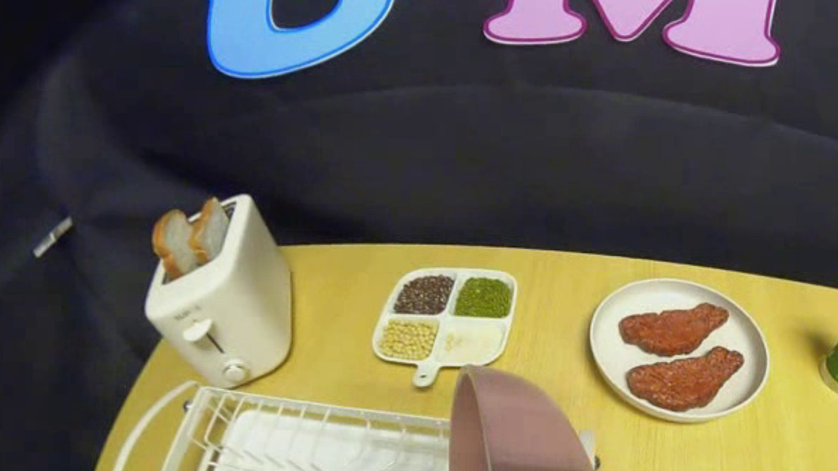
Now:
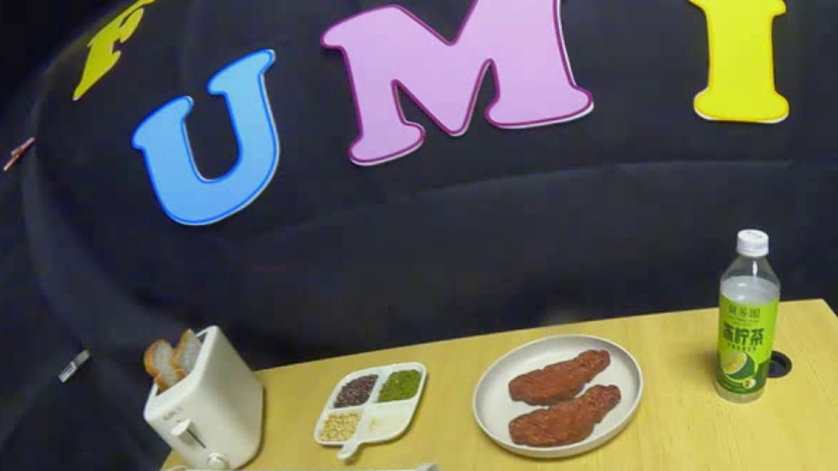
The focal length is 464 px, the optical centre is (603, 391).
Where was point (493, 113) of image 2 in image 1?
[672, 32]
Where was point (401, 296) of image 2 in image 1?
[484, 194]
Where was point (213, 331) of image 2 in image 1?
[243, 202]
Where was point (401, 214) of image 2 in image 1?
[521, 104]
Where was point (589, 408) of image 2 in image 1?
[714, 371]
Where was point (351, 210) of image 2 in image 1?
[457, 86]
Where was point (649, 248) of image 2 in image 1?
[765, 207]
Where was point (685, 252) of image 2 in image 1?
[796, 220]
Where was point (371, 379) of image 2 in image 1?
[444, 282]
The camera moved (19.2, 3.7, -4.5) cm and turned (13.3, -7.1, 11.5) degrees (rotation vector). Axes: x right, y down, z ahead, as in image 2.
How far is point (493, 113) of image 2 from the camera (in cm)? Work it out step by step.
In image 1: (672, 32)
Lens distortion: too large to triangulate
Depth by eye ≈ 50.5 cm
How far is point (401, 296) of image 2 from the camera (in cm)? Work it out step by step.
In image 1: (484, 194)
Lens distortion: too large to triangulate
Depth by eye ≈ 68.3 cm
